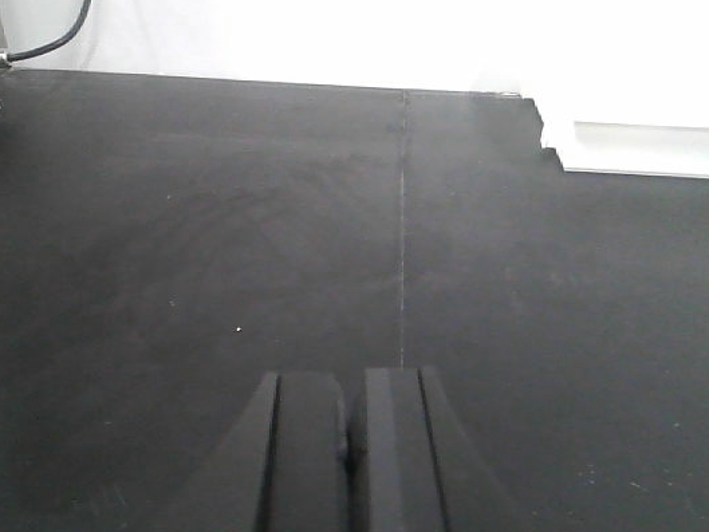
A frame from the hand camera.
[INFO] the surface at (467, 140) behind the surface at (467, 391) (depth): 27.9 centimeters.
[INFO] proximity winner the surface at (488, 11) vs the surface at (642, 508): The surface at (642, 508).
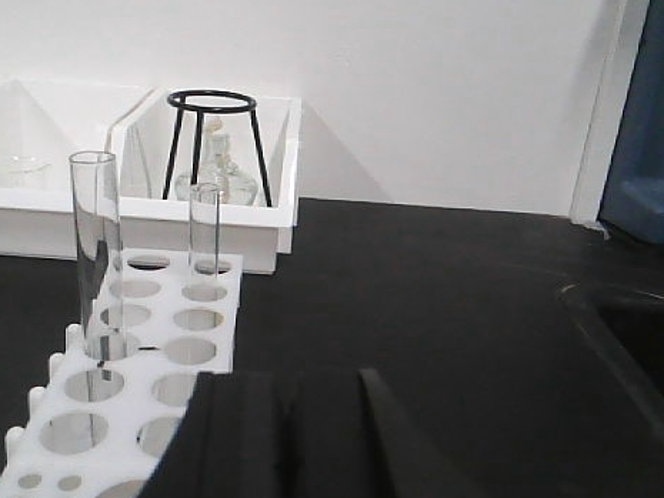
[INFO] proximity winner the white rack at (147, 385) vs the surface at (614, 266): The white rack at (147, 385).
